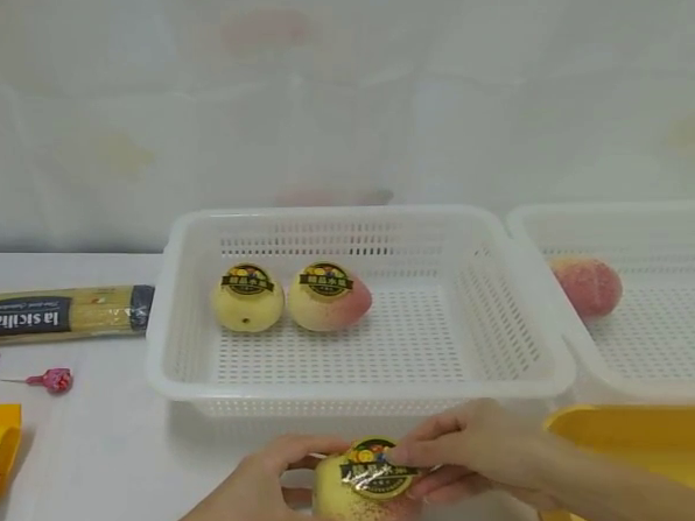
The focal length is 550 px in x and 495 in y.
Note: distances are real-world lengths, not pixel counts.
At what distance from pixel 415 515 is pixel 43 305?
44.5 cm

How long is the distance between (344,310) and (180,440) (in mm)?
213

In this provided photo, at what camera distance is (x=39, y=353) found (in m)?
0.552

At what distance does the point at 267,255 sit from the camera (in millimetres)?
633

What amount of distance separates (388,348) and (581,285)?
20.3 cm

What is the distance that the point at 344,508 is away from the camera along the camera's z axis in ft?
1.280

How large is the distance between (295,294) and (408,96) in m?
0.252

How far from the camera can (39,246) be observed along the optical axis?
71.2 cm

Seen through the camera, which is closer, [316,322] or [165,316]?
[165,316]

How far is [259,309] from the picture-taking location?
55.9 cm

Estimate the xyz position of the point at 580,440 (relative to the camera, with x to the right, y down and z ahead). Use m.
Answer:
(0.192, 0.168, 0.486)

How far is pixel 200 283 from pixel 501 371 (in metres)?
0.323

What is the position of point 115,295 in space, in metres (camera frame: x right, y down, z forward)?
(-0.260, 0.043, 0.581)

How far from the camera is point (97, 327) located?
56.1cm

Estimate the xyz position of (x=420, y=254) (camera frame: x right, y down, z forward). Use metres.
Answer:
(0.083, -0.006, 0.665)

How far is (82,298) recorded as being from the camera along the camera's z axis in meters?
0.571

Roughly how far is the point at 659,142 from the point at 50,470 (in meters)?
0.704

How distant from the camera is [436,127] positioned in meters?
0.614

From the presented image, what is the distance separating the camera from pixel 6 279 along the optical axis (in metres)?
1.422
